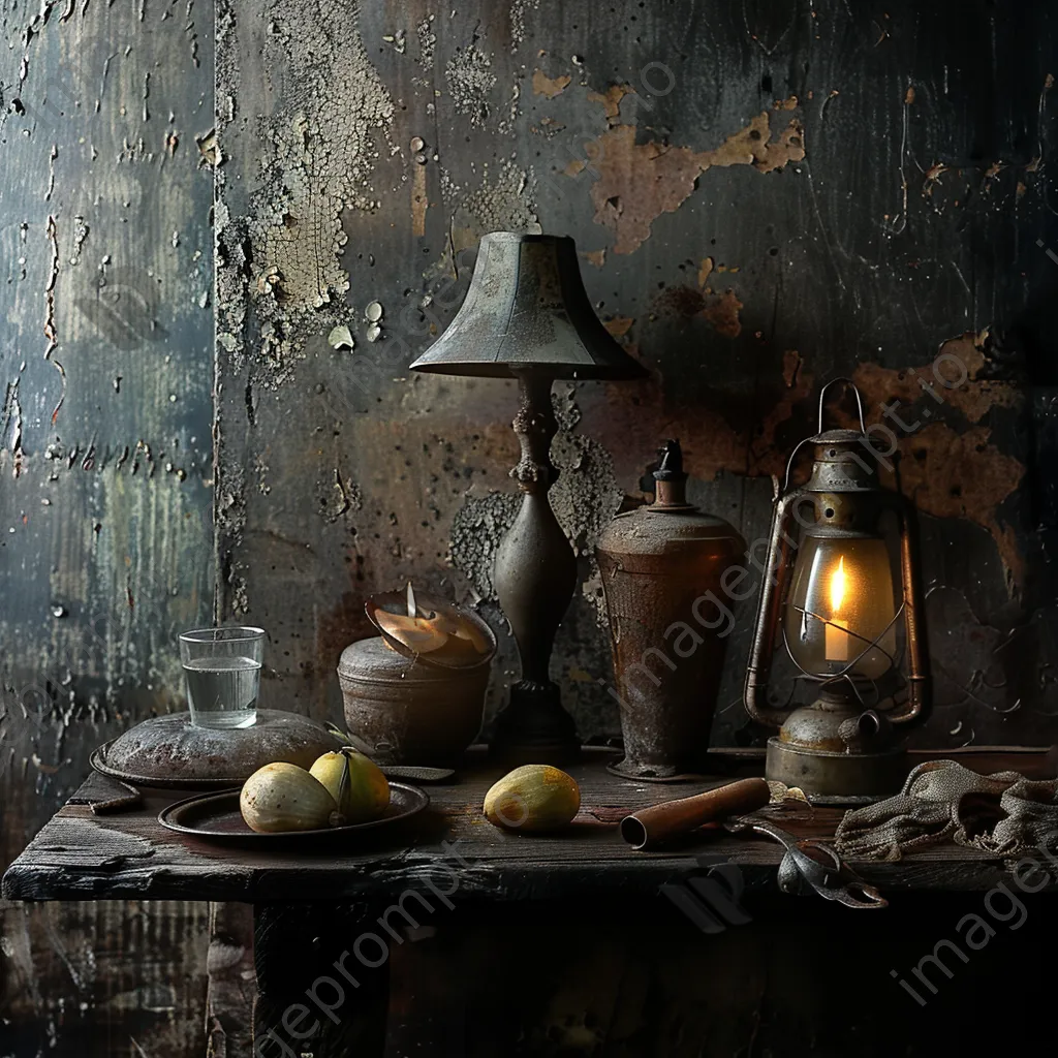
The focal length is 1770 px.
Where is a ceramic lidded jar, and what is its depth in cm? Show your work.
Position in the image: (668, 622)
Endpoints: (662, 778), (672, 441)
Apparent span = sqrt((672 - 662)^2 + (778 - 441)^2) = 337 px
Real span: about 27.0 cm
Distance from the camera = focal length * real span / apparent span = 1770 * 27.0 / 337 = 141.8 cm
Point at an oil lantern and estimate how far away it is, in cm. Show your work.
Position in the image: (842, 623)
Endpoints: (839, 801), (842, 379)
Apparent span = sqrt((842 - 839)^2 + (801 - 379)^2) = 422 px
Real span: about 33.3 cm
Distance from the camera = focal length * real span / apparent span = 1770 * 33.3 / 422 = 139.7 cm
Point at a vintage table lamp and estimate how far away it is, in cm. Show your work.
Position in the image: (534, 549)
Endpoints: (526, 236), (538, 760)
Apparent span = sqrt((538 - 526)^2 + (760 - 236)^2) = 524 px
Real span: about 43.4 cm
Distance from the camera = focal length * real span / apparent span = 1770 * 43.4 / 524 = 146.6 cm
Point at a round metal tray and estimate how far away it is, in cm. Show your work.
Position in the image: (236, 830)
Endpoints: (162, 823), (429, 802)
Apparent span = sqrt((429 - 162)^2 + (823 - 802)^2) = 268 px
Real span: about 19.4 cm
Distance from the camera = focal length * real span / apparent span = 1770 * 19.4 / 268 = 128.1 cm
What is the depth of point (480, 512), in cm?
159.2
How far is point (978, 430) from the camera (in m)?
1.569
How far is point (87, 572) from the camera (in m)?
1.629
